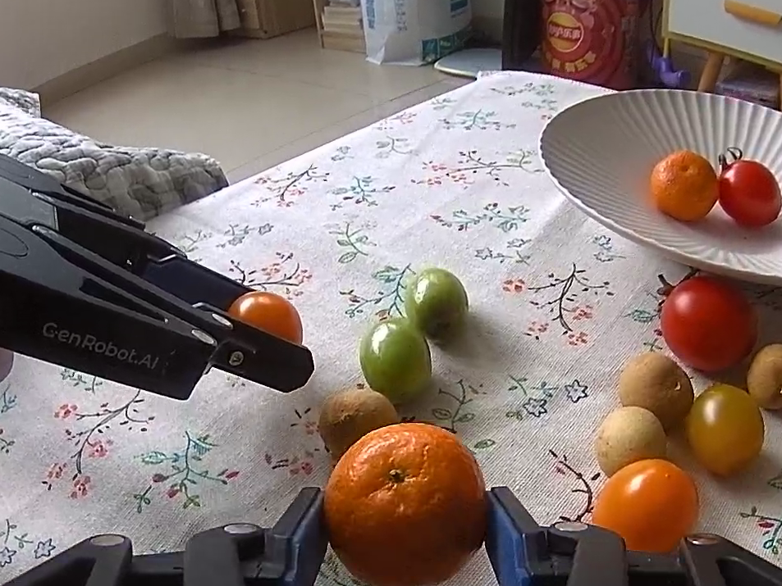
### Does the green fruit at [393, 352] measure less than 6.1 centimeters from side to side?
yes

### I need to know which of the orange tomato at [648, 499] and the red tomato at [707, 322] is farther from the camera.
the red tomato

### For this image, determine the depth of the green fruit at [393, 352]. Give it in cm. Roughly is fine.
23 centimeters

